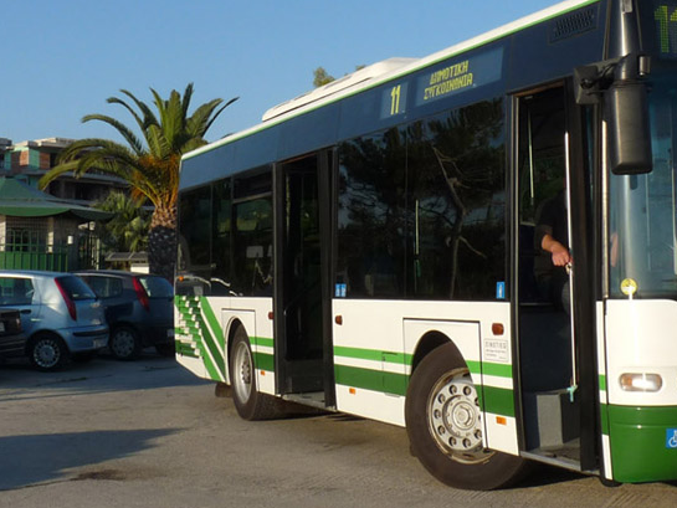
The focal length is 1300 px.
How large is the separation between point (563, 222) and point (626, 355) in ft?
4.45

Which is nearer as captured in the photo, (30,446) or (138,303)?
(30,446)

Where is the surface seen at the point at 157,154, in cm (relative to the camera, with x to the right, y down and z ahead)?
(-592, -326, 4262)

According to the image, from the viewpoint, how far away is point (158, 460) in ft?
37.5

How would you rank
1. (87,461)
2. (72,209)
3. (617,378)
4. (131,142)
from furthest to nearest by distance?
(131,142), (72,209), (87,461), (617,378)

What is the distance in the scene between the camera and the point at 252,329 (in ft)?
44.7

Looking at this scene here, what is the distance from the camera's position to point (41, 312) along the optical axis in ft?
72.2

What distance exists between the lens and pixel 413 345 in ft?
32.3

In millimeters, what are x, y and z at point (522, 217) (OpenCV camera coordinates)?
(1203, -236, 8463)

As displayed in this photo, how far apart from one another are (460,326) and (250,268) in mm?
4874

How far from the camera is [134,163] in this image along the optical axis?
42502 millimetres

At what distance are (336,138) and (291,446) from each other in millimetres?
2912

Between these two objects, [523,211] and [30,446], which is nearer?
[523,211]

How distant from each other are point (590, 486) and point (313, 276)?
387 centimetres

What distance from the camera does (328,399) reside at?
38.3 ft

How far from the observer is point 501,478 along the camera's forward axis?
9.16 m

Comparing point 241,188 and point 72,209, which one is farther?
point 72,209

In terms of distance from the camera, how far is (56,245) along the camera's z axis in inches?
1498

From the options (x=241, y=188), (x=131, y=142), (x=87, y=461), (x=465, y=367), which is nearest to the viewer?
(x=465, y=367)

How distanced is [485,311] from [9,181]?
32.1 m

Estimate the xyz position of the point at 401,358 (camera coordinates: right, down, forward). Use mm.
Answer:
(490, 800, 10059)

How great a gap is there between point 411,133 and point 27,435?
561 cm

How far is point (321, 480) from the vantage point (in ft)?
33.6
